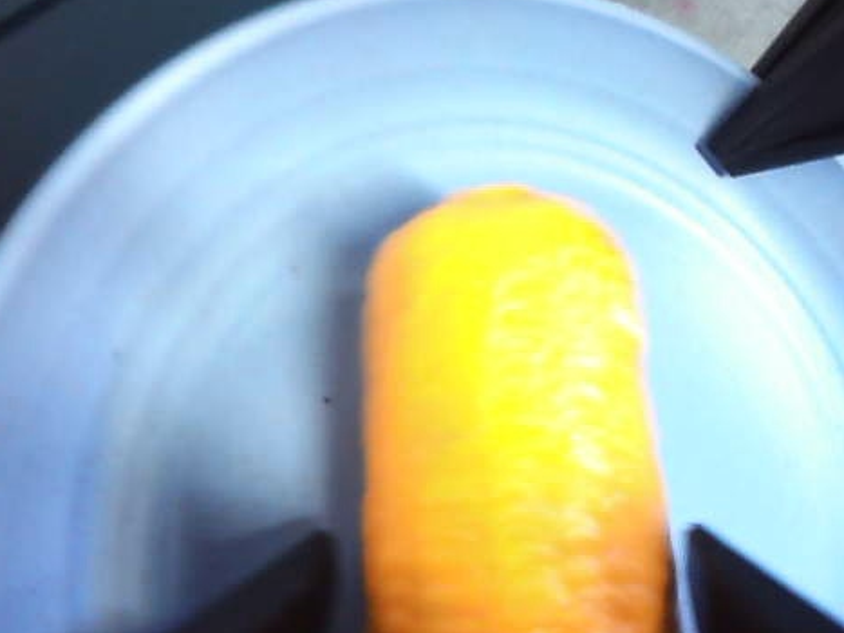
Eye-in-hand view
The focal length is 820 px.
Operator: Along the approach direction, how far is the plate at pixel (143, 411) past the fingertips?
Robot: 1.6 centimeters
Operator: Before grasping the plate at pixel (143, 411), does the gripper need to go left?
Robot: yes
